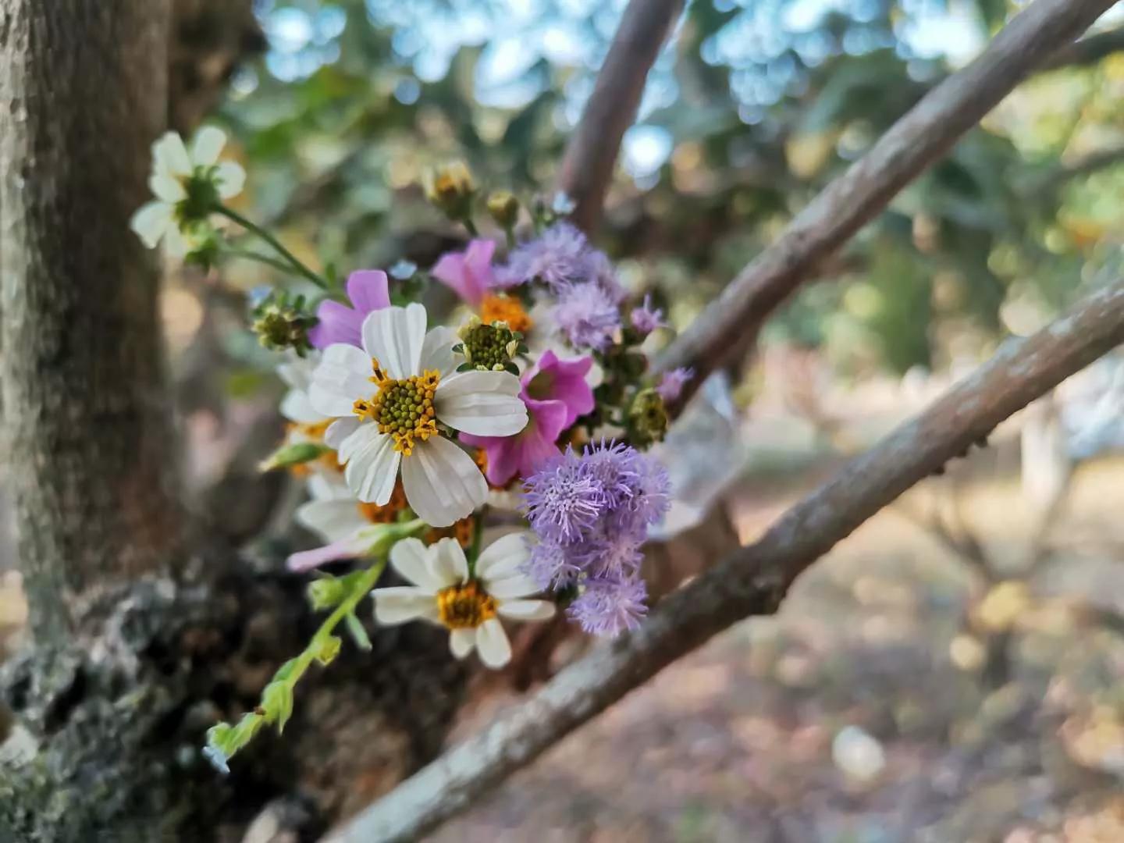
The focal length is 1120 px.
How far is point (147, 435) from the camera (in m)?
0.242
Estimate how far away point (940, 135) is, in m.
0.202
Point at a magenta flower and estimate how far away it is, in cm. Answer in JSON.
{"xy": [545, 415], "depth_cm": 16.5}
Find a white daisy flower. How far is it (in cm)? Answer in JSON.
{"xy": [410, 414], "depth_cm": 15.3}
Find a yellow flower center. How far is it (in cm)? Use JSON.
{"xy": [401, 407], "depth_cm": 15.4}
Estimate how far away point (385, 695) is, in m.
0.254
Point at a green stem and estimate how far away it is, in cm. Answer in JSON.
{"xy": [273, 244], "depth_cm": 19.5}
